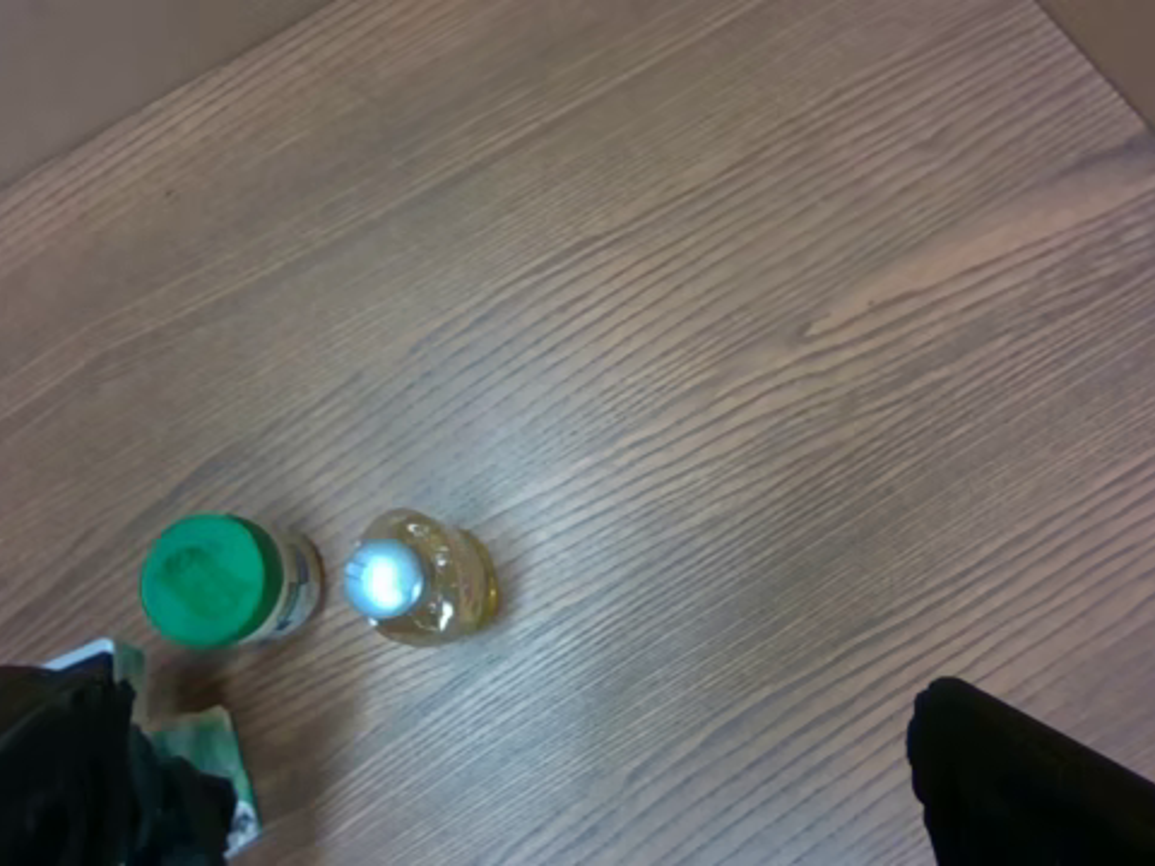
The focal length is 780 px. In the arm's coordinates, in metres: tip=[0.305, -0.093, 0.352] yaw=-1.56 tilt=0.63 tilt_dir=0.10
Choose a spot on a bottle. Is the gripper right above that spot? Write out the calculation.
Bottle: at (419, 580)
Spot straight below the gripper: (581, 616)
Error right in the image ≈ -0.076 m
Error up in the image ≈ 0.019 m
Image right, in the arm's axes = (cos(yaw), sin(yaw)) = (cos(-1.56), sin(-1.56)) = (0.011, -1.000)
Image up, in the arm's axes = (-sin(yaw), cos(yaw)) = (1.000, 0.011)
Move = error right · image right + error up · image up = -0.076 · (0.011, -1.000) + 0.019 · (1.000, 0.011) = (0.018, 0.076) m
Goal = tip + move = (0.305, -0.093) + (0.018, 0.076) = (0.323, -0.017) m
Length of the move = √(0.018² + 0.076²) = 0.078 m
Lined up (within 0.02 m)? 0.078 ≥ 0.02, so no
